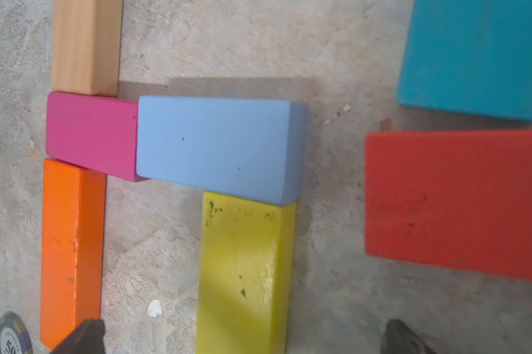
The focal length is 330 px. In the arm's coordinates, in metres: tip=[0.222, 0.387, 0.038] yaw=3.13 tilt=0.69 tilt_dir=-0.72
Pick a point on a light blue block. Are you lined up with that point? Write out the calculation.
Light blue block: at (218, 148)
Spot straight below the gripper: (257, 317)
Gap right in the picture ≈ -0.014 m
Gap up in the picture ≈ 0.049 m
Picture right, in the arm's axes = (cos(yaw), sin(yaw)) = (cos(3.13), sin(3.13)) = (-1.000, 0.012)
Picture up, in the arm's axes = (-sin(yaw), cos(yaw)) = (-0.012, -1.000)
Move = gap right × picture right + gap up × picture up = -0.014 × (-1.000, 0.012) + 0.049 × (-0.012, -1.000) = (0.013, -0.049) m
New position = tip + move = (0.222, 0.387) + (0.013, -0.049) = (0.235, 0.338) m
Distance to move = √(0.013² + (-0.049)²) = 0.051 m
Lined up (within 0.02 m)? 0.051 ≥ 0.02, so no
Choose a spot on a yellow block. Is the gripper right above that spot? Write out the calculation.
Yellow block: at (242, 302)
Spot straight below the gripper: (257, 317)
Gap right in the picture ≈ -0.006 m
Gap up in the picture ≈ 0.003 m
Picture right, in the arm's axes = (cos(yaw), sin(yaw)) = (cos(3.13), sin(3.13)) = (-1.000, 0.012)
Picture up, in the arm's axes = (-sin(yaw), cos(yaw)) = (-0.012, -1.000)
Move = gap right × picture right + gap up × picture up = -0.006 × (-1.000, 0.012) + 0.003 × (-0.012, -1.000) = (0.006, -0.003) m
New position = tip + move = (0.222, 0.387) + (0.006, -0.003) = (0.228, 0.384) m
Distance to move = √(0.006² + (-0.003)²) = 0.007 m
Lined up (within 0.02 m)? 0.007 < 0.02, so yes
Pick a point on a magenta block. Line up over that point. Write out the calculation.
Magenta block: at (90, 133)
Spot straight below the gripper: (257, 317)
Gap right in the picture ≈ -0.079 m
Gap up in the picture ≈ 0.052 m
Picture right, in the arm's axes = (cos(yaw), sin(yaw)) = (cos(3.13), sin(3.13)) = (-1.000, 0.012)
Picture up, in the arm's axes = (-sin(yaw), cos(yaw)) = (-0.012, -1.000)
Move = gap right × picture right + gap up × picture up = -0.079 × (-1.000, 0.012) + 0.052 × (-0.012, -1.000) = (0.078, -0.053) m
New position = tip + move = (0.222, 0.387) + (0.078, -0.053) = (0.300, 0.334) m
Distance to move = √(0.078² + (-0.053)²) = 0.094 m
Lined up to begin with (within 0.02 m)? 0.094 ≥ 0.02, so no
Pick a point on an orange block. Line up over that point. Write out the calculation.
Orange block: at (72, 245)
Spot straight below the gripper: (257, 317)
Gap right in the picture ≈ -0.095 m
Gap up in the picture ≈ 0.005 m
Picture right, in the arm's axes = (cos(yaw), sin(yaw)) = (cos(3.13), sin(3.13)) = (-1.000, 0.012)
Picture up, in the arm's axes = (-sin(yaw), cos(yaw)) = (-0.012, -1.000)
Move = gap right × picture right + gap up × picture up = -0.095 × (-1.000, 0.012) + 0.005 × (-0.012, -1.000) = (0.095, -0.006) m
New position = tip + move = (0.222, 0.387) + (0.095, -0.006) = (0.317, 0.381) m
Distance to move = √(0.095² + (-0.006)²) = 0.095 m
Lined up to begin with (within 0.02 m)? 0.095 ≥ 0.02, so no
